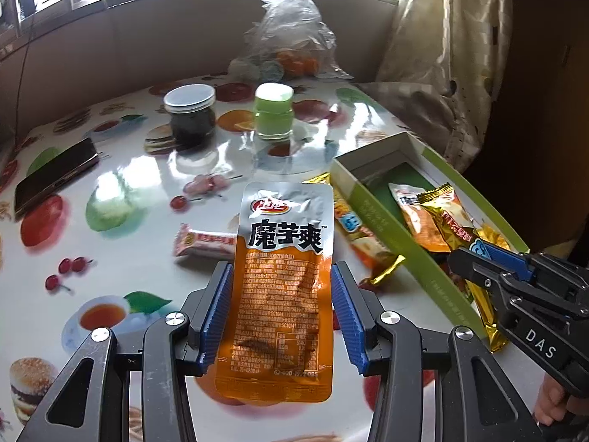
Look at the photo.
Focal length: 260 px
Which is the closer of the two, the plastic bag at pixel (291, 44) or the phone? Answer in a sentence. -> The phone is the nearer one.
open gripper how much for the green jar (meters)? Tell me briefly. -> 0.05 meters, roughly.
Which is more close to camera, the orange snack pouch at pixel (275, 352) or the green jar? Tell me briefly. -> Looks like the orange snack pouch.
